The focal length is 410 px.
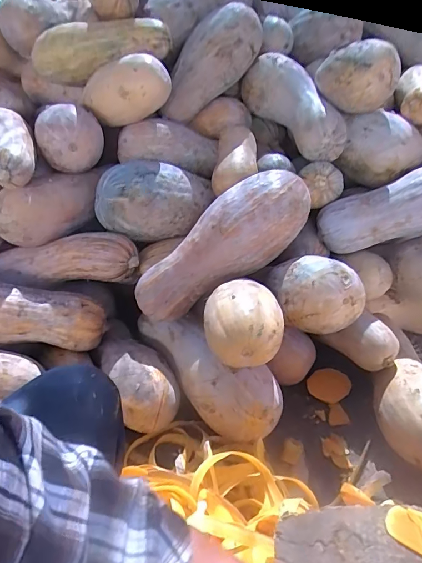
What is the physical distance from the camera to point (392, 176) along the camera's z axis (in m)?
1.07

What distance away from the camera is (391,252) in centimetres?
107.9

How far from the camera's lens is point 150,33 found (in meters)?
1.06

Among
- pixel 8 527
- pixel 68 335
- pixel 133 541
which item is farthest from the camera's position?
pixel 68 335

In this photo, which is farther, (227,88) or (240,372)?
(227,88)

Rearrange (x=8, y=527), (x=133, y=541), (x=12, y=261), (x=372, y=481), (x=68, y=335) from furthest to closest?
(x=12, y=261) > (x=68, y=335) > (x=372, y=481) > (x=133, y=541) > (x=8, y=527)

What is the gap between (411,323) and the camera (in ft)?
3.69

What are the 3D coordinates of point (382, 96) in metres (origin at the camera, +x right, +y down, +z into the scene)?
(0.427, -0.460, 1.010)

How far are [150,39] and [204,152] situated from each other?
32.9 cm

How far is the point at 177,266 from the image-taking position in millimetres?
875

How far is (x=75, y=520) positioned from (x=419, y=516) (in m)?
0.41

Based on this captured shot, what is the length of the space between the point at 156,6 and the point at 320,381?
1224mm

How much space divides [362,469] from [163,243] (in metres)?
0.67

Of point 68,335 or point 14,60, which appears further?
point 14,60

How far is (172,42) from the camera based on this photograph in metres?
1.06

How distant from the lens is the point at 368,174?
3.518 feet

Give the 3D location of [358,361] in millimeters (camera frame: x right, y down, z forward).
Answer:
(320, 174, 883)

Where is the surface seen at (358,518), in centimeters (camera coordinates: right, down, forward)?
(16.6, 26.7, 45.7)

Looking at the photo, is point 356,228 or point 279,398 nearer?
point 279,398

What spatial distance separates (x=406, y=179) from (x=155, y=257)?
25.42 inches

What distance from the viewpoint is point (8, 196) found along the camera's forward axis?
2.842ft

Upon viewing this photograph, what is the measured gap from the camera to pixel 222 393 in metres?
0.78

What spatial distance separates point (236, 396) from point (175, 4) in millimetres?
1186
